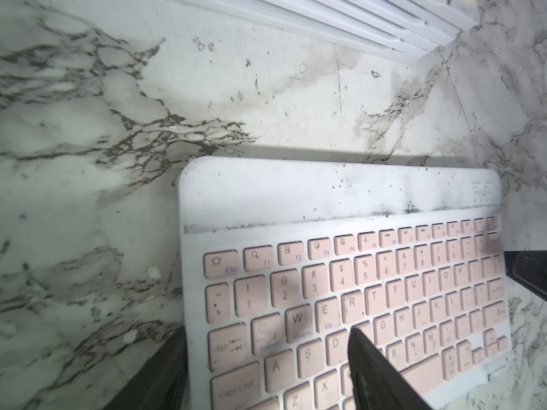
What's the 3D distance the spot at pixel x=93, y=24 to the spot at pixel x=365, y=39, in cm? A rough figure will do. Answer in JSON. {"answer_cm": 13}
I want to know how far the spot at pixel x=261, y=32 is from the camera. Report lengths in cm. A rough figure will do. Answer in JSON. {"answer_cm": 10}
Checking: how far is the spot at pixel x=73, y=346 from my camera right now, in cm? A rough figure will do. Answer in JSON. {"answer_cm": 7}
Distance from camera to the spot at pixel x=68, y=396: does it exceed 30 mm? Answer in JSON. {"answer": true}
